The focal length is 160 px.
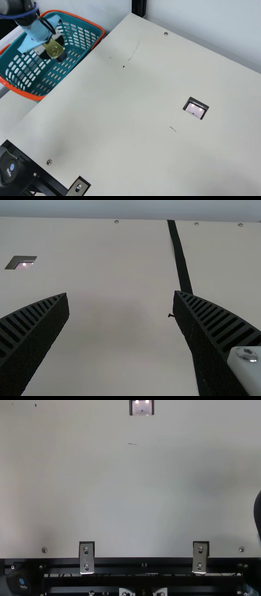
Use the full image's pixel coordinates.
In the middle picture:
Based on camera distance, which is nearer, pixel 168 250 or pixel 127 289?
pixel 127 289

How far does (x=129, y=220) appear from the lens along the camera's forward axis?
1.654ft

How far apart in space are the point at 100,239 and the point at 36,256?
168 mm

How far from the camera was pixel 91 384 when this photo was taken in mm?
231

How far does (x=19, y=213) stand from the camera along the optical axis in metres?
0.55

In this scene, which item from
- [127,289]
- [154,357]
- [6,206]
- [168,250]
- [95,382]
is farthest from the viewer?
[6,206]

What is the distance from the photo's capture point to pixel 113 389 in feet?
0.75

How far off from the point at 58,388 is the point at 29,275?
0.26 meters

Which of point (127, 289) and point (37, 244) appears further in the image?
point (37, 244)

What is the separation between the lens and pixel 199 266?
0.38 metres

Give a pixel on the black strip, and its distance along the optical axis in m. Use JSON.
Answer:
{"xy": [181, 265], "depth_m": 0.384}

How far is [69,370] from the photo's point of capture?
0.24 metres

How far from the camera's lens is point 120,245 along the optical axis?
0.43 metres

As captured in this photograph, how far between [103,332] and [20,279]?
23.4cm

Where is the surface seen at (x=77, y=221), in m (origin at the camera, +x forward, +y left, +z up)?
(0.499, 0.167, 0.239)

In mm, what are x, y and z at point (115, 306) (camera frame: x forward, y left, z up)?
(312, 30, -16)

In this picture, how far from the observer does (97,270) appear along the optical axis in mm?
371

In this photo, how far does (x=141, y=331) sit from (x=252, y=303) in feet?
0.78
